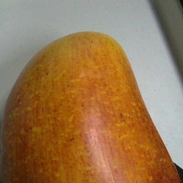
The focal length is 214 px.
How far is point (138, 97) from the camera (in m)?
0.072
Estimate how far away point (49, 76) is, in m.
0.067
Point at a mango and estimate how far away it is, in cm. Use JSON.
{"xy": [84, 136], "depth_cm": 5.8}
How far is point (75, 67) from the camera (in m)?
0.067
